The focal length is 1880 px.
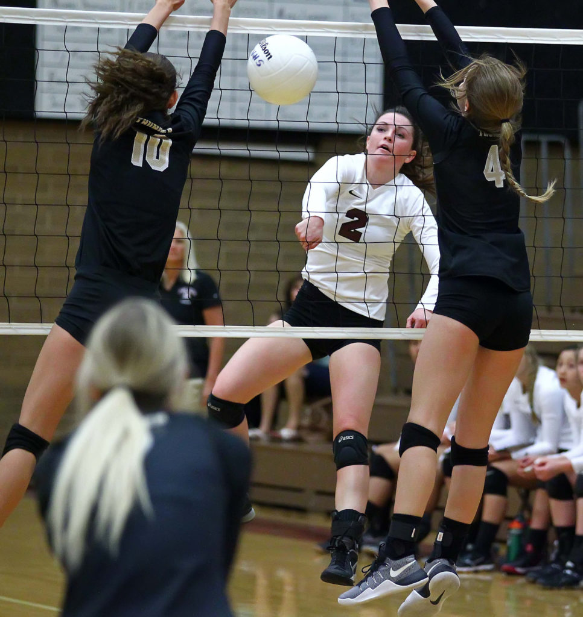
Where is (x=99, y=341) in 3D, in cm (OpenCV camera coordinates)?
(-39, 7, 385)

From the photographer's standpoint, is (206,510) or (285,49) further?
(285,49)

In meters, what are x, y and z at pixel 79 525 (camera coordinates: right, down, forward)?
(-0.39, 0.40, 3.47)

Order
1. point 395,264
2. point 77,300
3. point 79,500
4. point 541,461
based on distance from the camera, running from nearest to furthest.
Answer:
point 79,500
point 77,300
point 541,461
point 395,264

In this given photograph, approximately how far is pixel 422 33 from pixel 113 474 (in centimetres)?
535

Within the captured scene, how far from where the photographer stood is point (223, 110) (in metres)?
18.3

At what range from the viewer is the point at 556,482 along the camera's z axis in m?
12.0

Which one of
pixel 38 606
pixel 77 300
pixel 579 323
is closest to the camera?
pixel 77 300

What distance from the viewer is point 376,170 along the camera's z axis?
8.70 metres

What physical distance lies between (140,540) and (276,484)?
13.4 meters

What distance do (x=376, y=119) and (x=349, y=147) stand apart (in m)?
9.44

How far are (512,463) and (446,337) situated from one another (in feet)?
19.7

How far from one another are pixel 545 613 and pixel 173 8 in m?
4.22

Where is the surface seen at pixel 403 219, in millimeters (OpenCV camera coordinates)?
(516, -413, 8680)

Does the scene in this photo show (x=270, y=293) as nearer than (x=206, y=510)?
No

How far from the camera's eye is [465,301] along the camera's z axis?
7117mm

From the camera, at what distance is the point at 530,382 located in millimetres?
13203

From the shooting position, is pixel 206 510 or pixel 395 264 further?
pixel 395 264

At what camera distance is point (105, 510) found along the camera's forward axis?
345cm

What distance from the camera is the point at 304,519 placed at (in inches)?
640

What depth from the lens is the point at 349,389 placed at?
7.98 meters

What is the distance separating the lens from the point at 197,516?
3621 millimetres

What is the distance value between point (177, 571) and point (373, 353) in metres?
4.70
